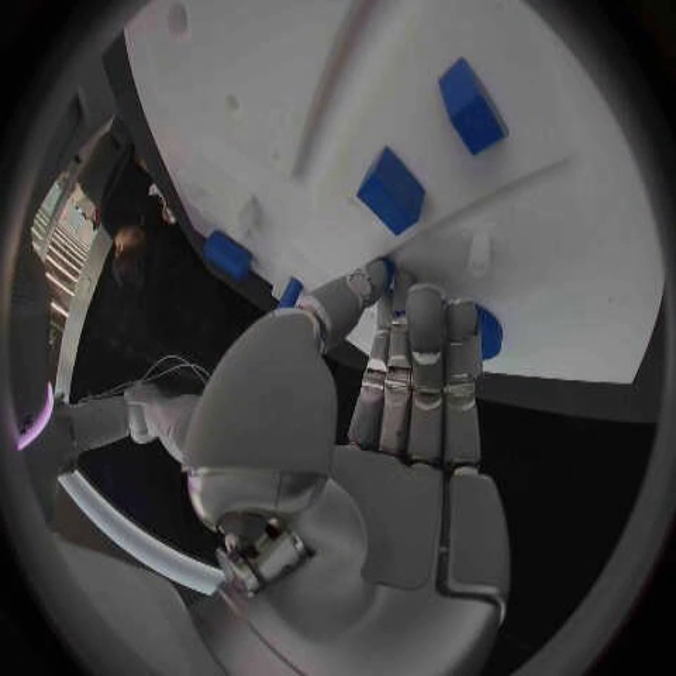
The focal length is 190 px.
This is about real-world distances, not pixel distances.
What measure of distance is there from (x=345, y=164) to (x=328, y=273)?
0.10 m

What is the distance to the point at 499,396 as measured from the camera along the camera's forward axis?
0.21m

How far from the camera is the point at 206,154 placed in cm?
9.9

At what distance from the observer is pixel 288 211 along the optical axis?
0.13m

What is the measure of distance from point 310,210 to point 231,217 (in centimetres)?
6.9

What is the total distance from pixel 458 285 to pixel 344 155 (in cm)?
8.8

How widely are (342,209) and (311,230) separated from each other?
0.04 meters

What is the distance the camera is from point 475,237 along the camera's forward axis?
7.1cm

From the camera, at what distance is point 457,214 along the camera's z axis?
0.226 feet

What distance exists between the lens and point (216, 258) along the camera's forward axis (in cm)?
20.4

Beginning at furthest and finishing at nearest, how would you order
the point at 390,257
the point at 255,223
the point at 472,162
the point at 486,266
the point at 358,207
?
the point at 255,223 > the point at 390,257 > the point at 358,207 > the point at 486,266 > the point at 472,162

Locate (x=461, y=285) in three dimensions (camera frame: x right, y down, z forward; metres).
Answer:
(0.075, -0.026, 0.102)

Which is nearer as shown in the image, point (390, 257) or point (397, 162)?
point (397, 162)

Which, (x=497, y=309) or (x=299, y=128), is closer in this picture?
(x=299, y=128)

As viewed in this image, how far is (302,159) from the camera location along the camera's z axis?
0.08 metres

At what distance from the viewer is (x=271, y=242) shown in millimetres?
178

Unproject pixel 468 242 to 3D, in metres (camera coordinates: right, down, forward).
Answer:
(0.063, -0.037, 0.077)
